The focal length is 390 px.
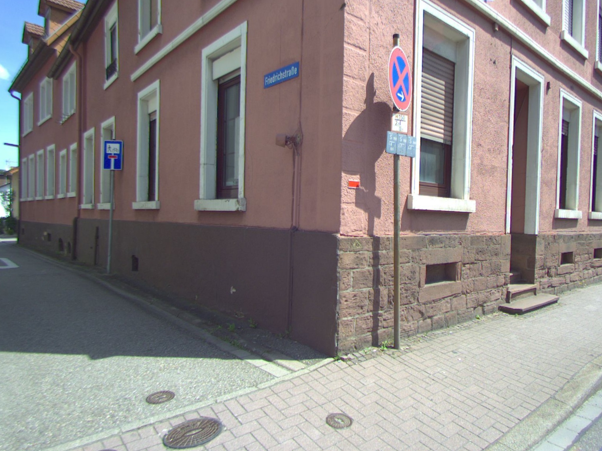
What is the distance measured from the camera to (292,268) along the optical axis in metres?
4.15

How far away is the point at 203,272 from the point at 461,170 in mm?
3854

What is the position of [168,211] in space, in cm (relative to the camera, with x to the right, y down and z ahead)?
(-230, -23, 699)

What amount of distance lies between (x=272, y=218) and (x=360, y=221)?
45.5 inches

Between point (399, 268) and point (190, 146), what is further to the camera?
point (190, 146)

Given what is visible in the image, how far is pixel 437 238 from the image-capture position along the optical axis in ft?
15.0

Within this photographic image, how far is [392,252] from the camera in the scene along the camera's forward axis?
13.4ft

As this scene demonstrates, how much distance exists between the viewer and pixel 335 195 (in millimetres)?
3760

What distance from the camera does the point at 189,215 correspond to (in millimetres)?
6293

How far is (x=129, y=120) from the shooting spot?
872 centimetres

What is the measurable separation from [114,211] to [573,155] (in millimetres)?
10217

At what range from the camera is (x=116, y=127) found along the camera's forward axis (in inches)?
371

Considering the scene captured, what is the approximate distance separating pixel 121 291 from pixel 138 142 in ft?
9.76

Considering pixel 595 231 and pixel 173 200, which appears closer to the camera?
pixel 173 200

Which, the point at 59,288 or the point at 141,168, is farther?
the point at 141,168

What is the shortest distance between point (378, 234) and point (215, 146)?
314 centimetres

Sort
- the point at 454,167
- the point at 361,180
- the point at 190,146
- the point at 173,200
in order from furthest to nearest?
the point at 173,200 → the point at 190,146 → the point at 454,167 → the point at 361,180

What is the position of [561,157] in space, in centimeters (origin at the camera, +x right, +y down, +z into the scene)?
(541, -136, 788)

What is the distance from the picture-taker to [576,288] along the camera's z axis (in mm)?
7470

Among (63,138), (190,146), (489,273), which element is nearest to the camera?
(489,273)

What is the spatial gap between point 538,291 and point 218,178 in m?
5.55

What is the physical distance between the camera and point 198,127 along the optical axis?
607 cm

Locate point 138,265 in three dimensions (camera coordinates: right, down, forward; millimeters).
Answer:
(-3278, 787, 8159)
